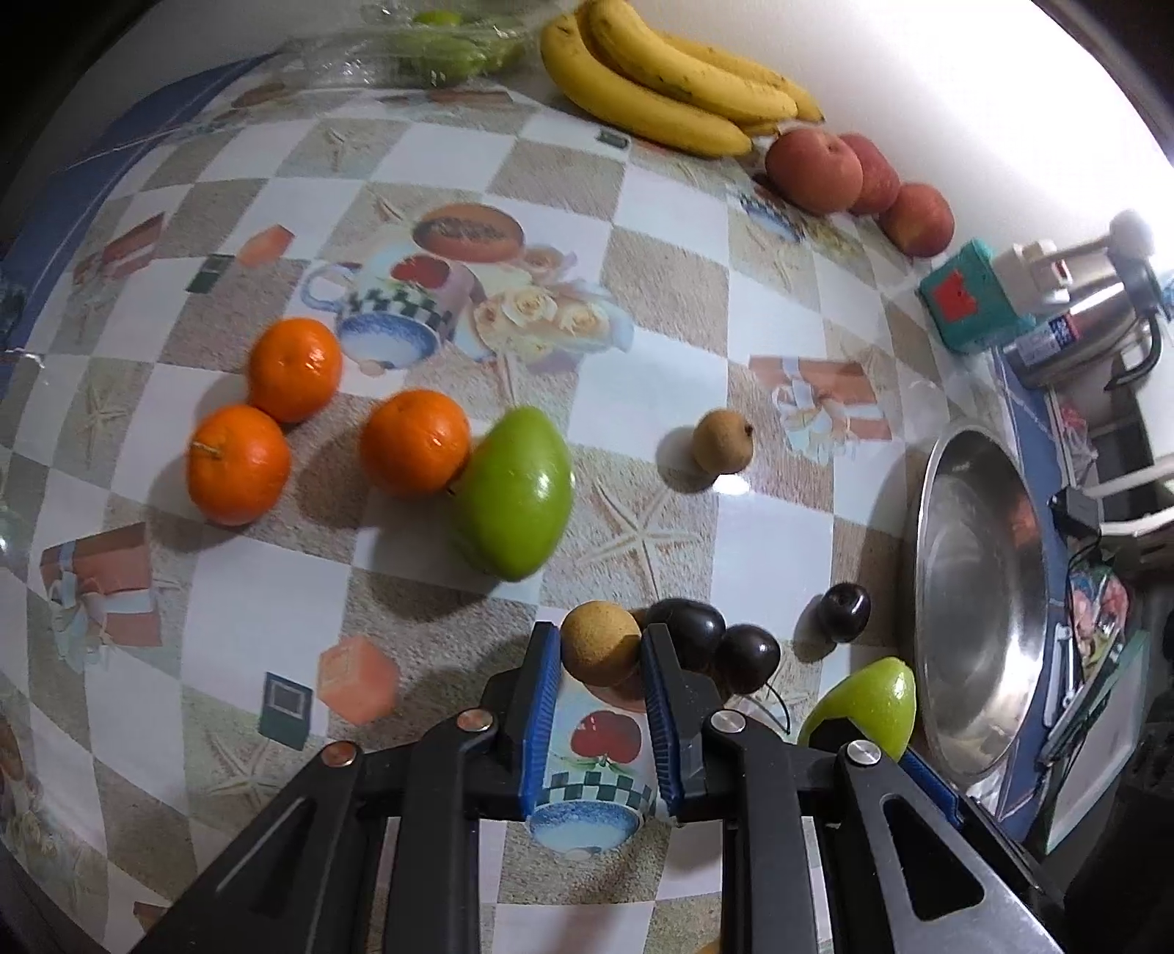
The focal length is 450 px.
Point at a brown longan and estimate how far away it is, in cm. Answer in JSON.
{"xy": [598, 643], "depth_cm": 12.3}
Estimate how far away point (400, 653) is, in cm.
13.5
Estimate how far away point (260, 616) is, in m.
0.12
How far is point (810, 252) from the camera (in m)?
0.23
